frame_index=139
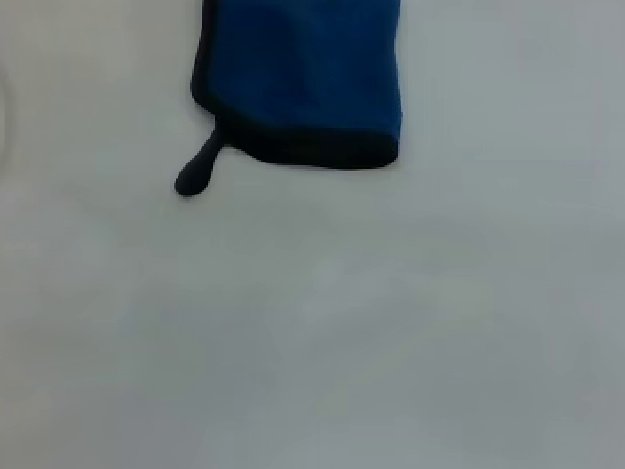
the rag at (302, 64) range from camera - 58.5cm.
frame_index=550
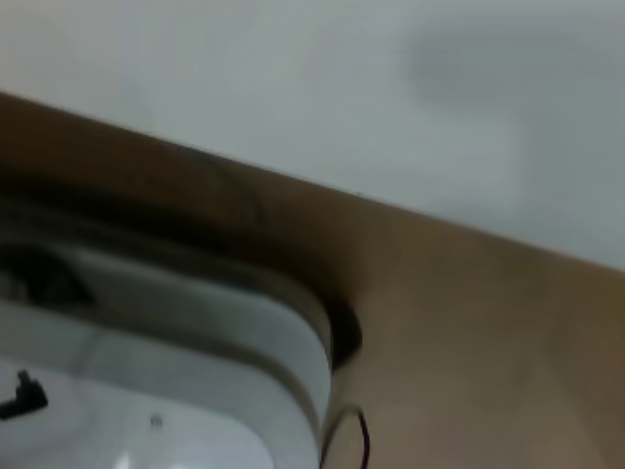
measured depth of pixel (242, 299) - 82.1cm.
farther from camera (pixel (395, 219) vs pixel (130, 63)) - Pixel (395, 219).
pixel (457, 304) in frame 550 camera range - 109.6cm.
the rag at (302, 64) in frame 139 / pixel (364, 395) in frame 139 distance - 18.9cm.
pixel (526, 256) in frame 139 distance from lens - 53.7cm.
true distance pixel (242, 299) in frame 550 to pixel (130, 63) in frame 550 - 46.1cm.
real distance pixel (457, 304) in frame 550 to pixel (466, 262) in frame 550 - 4.6cm.
